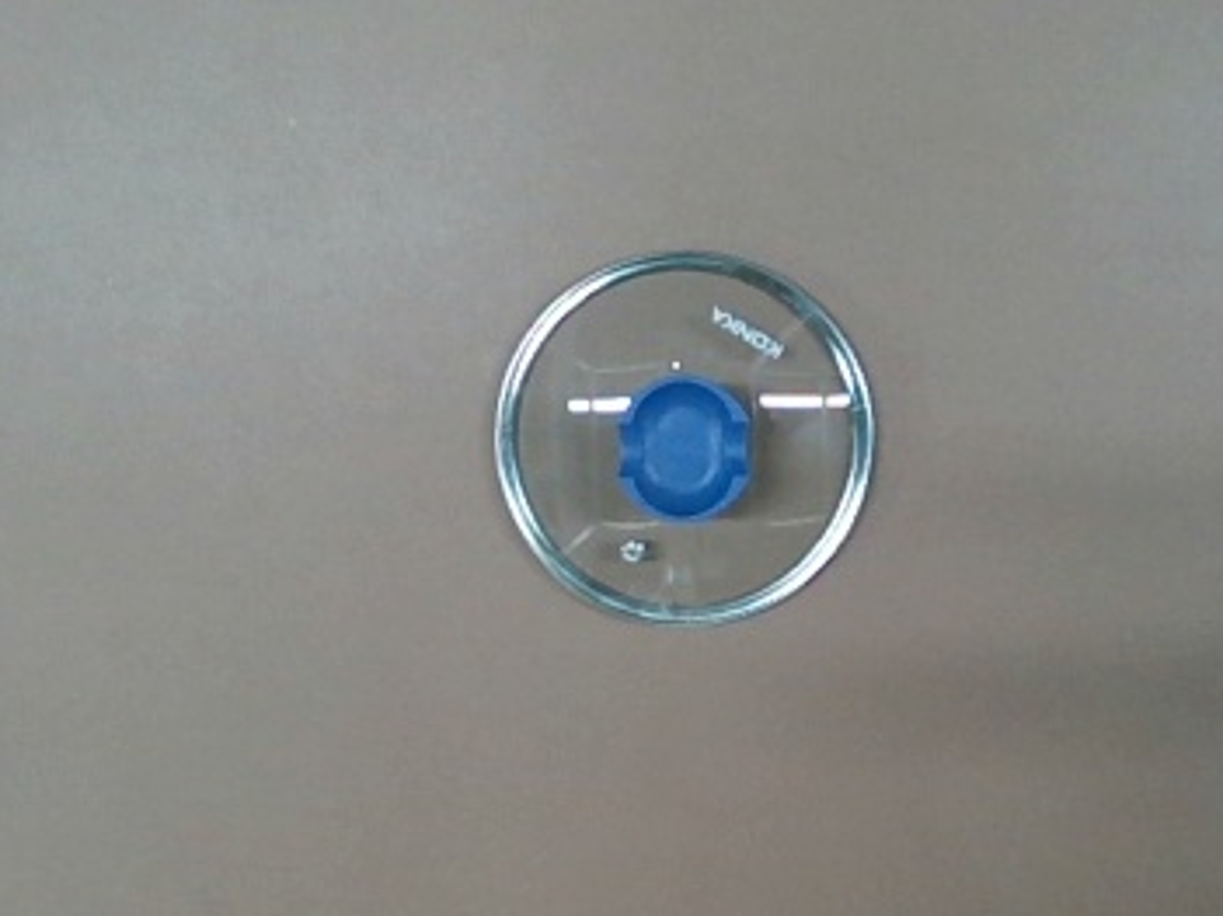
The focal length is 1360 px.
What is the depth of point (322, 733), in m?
0.66
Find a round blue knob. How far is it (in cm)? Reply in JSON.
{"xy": [688, 458], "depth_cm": 57.0}
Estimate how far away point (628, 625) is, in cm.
64.1
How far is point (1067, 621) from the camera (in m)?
0.63
